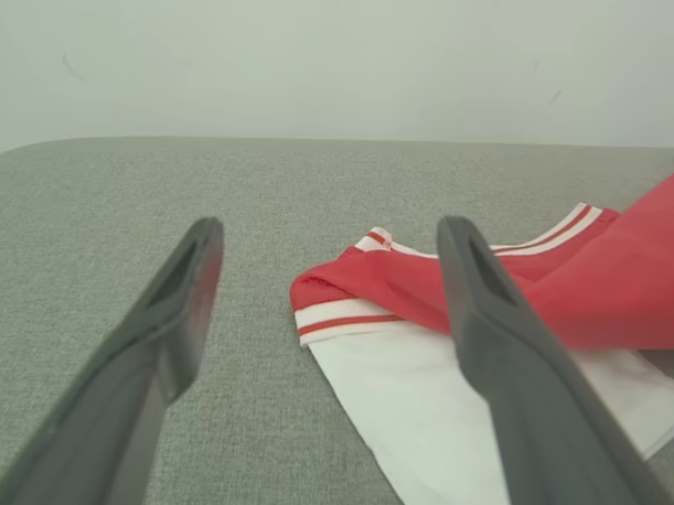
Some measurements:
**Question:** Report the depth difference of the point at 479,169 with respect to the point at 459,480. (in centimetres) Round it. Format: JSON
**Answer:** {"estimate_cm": 21}

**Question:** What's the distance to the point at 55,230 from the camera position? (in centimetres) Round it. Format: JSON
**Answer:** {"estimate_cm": 34}

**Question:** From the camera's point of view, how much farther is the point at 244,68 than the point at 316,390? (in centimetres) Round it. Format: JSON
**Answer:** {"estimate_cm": 37}

